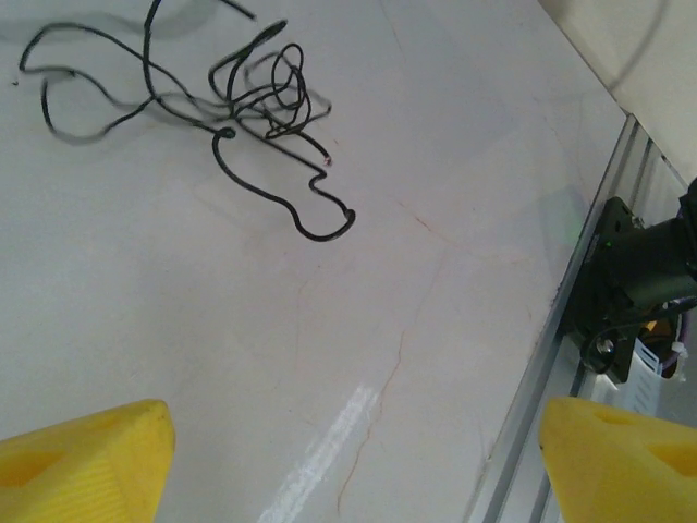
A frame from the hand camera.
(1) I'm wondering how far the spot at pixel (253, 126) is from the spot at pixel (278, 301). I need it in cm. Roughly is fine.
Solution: 10 centimetres.
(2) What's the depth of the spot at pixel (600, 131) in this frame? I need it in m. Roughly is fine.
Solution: 0.49 metres.
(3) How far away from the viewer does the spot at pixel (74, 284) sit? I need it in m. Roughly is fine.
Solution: 0.17 metres.
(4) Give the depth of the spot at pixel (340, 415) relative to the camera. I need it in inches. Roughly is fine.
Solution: 8 inches.
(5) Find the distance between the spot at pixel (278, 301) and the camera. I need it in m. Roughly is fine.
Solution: 0.21 metres.
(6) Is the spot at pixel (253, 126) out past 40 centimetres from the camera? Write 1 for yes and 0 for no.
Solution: 0
